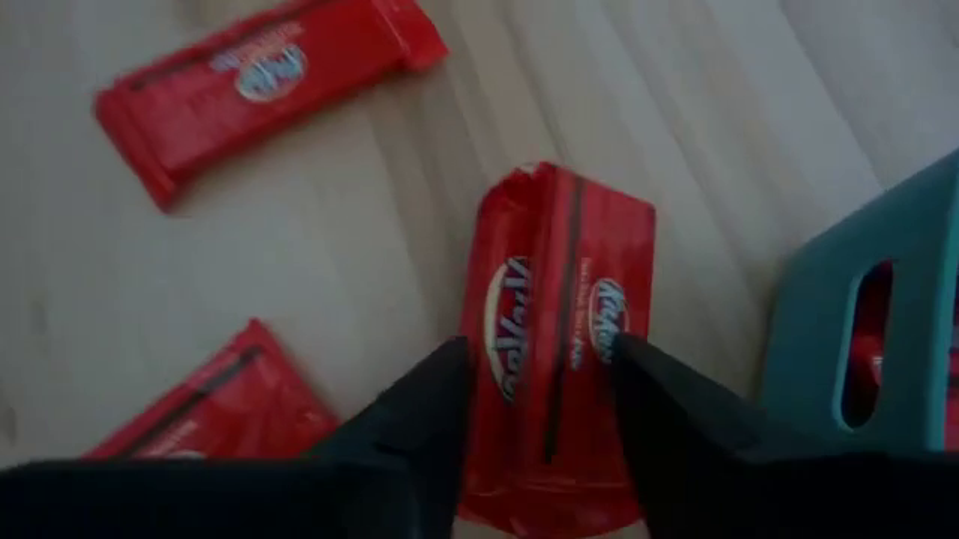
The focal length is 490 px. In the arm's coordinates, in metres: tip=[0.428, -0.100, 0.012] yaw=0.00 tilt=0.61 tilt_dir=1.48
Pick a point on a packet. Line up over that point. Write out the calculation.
Packet: at (547, 322)
Where the gripper would land: (529, 354)
Gap right in the picture ~ 0.002 m
Gap up in the picture ~ 0.005 m
Picture right, in the arm's axes = (cos(yaw), sin(yaw)) = (cos(0.00), sin(0.00)) = (1.000, 0.000)
Picture up, in the arm's axes = (-sin(yaw), cos(yaw)) = (0.000, 1.000)
Move = gap right * picture right + gap up * picture up = 0.002 * (1.000, 0.000) + 0.005 * (0.000, 1.000) = (0.002, 0.005) m
Target = tip + move = (0.428, -0.100) + (0.002, 0.005) = (0.430, -0.095) m
Length of the move = sqrt(0.002**2 + 0.005**2) = 0.005 m
Lined up before moving (within 0.02 m)? 0.005 < 0.02, so yes
